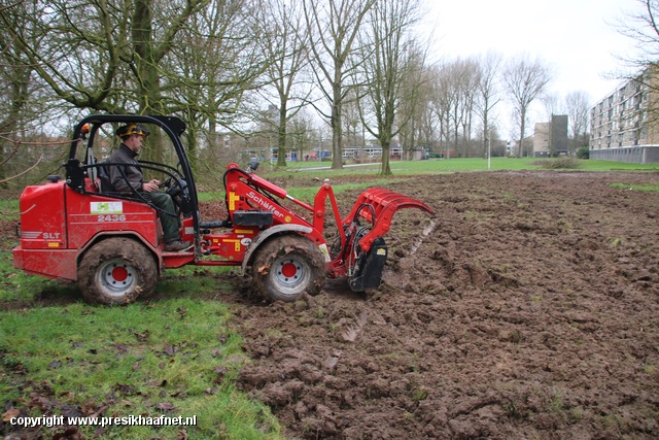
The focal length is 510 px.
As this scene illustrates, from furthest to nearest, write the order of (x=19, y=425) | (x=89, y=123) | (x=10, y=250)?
1. (x=10, y=250)
2. (x=89, y=123)
3. (x=19, y=425)

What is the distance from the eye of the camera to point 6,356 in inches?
178

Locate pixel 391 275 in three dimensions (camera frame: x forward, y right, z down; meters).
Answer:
(7.58, 0.93, 0.83)

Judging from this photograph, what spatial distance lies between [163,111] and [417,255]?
619cm

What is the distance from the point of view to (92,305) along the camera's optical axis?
19.5 feet

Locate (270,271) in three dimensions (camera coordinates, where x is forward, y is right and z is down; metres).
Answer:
(6.23, -0.72, 0.63)

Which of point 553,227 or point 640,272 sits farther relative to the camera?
point 553,227

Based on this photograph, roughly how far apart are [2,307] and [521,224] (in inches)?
346

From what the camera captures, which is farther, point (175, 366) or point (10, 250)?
point (10, 250)

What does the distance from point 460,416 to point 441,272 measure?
3919 mm

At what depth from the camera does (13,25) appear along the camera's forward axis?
7.96m

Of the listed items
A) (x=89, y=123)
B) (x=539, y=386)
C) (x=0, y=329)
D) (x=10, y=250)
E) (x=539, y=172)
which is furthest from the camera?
(x=539, y=172)

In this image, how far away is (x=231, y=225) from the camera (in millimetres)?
6672

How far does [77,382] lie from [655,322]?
5.93 metres

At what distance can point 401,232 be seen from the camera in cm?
1016

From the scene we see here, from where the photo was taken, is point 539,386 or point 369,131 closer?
point 539,386

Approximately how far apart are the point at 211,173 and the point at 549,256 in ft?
25.5

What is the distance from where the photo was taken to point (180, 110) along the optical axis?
11.9 m

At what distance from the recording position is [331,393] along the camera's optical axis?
4.15 m

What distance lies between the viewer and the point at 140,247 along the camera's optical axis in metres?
6.06

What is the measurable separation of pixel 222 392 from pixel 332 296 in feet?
9.27

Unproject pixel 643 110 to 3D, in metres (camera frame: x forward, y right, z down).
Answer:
(26.94, 16.57, -5.77)

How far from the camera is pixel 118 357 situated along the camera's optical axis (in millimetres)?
4660
